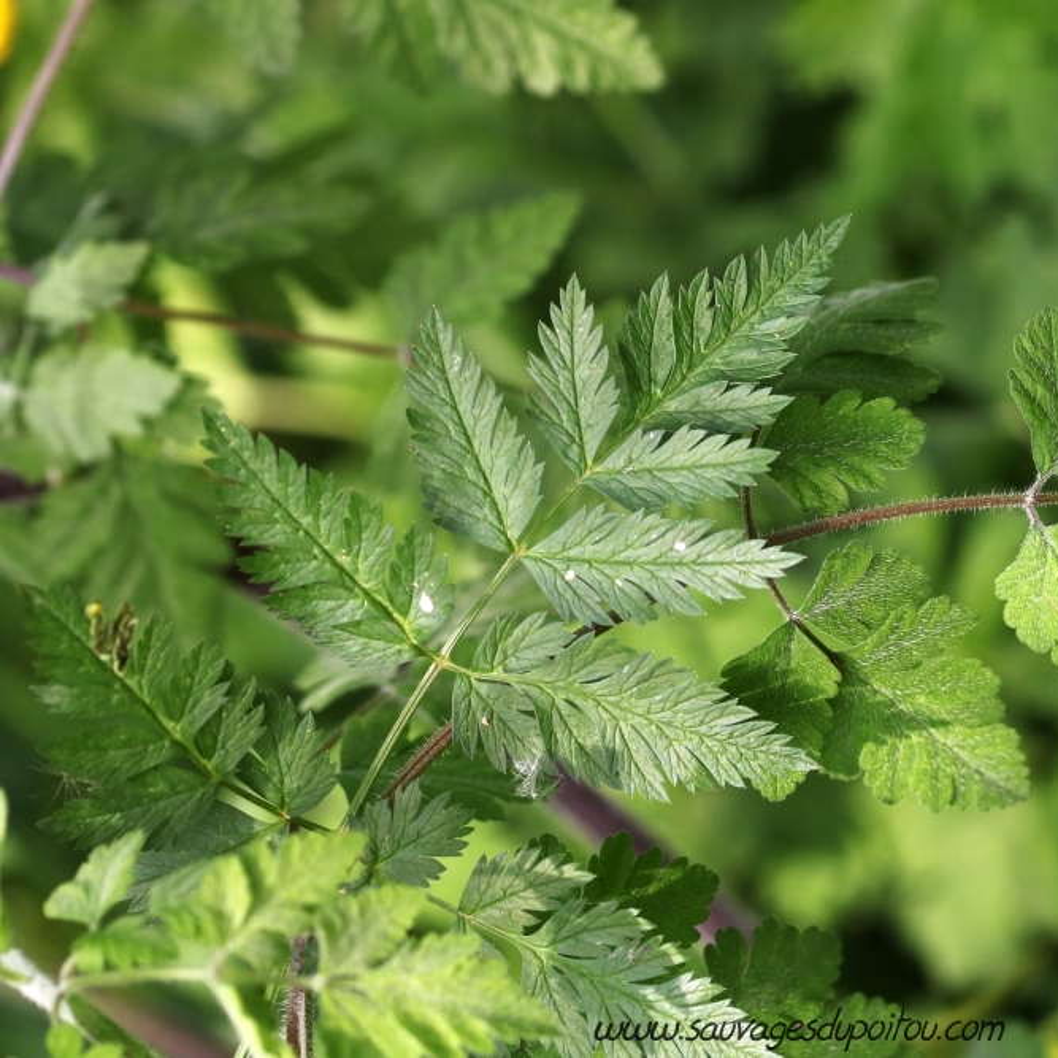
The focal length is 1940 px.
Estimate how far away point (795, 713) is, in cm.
21.1
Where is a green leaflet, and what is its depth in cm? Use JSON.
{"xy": [647, 722], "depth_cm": 20.3}
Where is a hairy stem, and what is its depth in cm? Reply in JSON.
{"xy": [982, 505], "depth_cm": 21.1}
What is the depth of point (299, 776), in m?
0.21
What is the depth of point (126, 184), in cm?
30.4
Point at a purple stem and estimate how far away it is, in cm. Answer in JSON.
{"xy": [617, 822], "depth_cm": 27.3}
